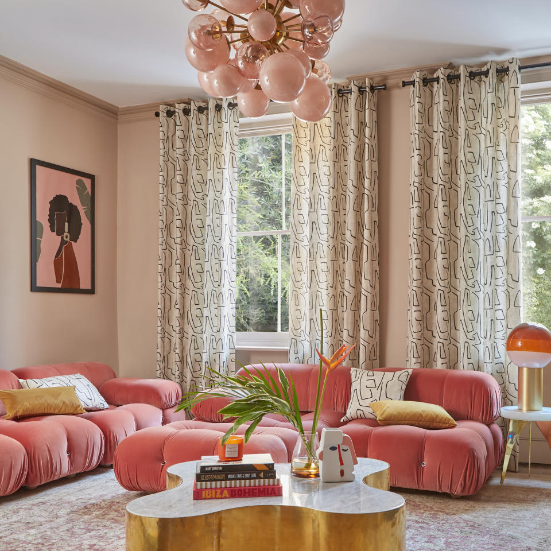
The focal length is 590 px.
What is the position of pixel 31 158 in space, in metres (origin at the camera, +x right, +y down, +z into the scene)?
(-2.00, -0.96, 4.84)

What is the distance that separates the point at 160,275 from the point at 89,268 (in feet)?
2.15

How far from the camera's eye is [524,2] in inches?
143

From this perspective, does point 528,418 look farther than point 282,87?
Yes

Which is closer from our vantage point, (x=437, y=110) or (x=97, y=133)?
(x=437, y=110)

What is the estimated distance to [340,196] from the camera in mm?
4891

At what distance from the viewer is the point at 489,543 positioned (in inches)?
110

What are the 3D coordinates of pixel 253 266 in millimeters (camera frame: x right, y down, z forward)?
(-200, -88, 5484)

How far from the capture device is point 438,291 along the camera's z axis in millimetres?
4473

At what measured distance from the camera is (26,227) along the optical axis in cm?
477

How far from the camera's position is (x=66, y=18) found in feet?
12.9

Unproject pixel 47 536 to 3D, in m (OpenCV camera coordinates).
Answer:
(-1.11, 1.28, 2.89)

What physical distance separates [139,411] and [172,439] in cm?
110

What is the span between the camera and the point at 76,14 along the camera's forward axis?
3867 millimetres

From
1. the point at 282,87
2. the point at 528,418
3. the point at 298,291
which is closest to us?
the point at 282,87

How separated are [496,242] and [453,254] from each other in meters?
0.33

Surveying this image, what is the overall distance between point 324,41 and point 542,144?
287 centimetres

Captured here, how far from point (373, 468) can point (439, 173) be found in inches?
107

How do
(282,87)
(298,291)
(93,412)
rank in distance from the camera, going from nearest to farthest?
(282,87)
(93,412)
(298,291)

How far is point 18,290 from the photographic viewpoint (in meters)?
4.68

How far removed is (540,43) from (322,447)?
11.4 feet

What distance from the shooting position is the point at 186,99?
5.47m
